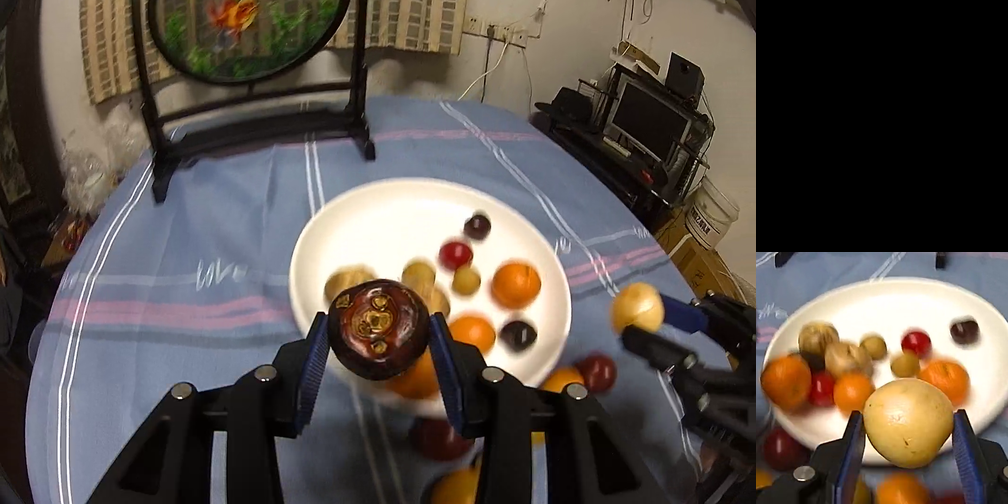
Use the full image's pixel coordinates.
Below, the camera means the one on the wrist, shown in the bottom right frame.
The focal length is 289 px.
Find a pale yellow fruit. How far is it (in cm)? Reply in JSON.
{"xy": [909, 422], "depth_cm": 10.4}
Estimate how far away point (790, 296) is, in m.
0.418
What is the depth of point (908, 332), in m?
0.293
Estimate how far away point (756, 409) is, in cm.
26.4
